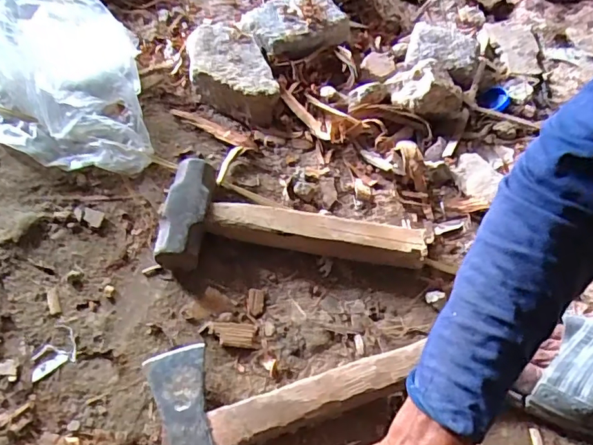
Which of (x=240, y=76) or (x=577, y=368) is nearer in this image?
(x=577, y=368)

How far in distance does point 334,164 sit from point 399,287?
6.96 inches

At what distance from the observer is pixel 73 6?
61.7 centimetres

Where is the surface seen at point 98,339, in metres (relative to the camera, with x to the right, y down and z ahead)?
(-0.186, 0.110, 0.470)

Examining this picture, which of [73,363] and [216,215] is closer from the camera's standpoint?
[73,363]

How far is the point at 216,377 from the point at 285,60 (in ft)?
1.435

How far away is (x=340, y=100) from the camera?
26.85 inches

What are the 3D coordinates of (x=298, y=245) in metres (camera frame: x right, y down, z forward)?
(0.002, 0.024, 0.522)

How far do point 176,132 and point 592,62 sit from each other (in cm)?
63.0

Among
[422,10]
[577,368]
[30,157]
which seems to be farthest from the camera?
[422,10]

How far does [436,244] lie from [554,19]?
50.1 cm

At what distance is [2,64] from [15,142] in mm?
99

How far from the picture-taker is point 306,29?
2.325 feet

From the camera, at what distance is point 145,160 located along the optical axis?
581mm

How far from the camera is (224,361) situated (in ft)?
1.529

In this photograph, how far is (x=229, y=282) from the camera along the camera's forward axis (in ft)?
1.697

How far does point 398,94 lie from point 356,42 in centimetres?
14.5

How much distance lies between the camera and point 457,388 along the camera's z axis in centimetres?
32.9

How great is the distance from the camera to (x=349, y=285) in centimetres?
52.4

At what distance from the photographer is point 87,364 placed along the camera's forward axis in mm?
457

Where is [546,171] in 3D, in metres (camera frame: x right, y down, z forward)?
(0.161, -0.033, 0.323)

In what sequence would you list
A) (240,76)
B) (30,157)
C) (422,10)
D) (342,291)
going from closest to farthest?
1. (342,291)
2. (30,157)
3. (240,76)
4. (422,10)

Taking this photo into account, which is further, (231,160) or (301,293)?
(231,160)
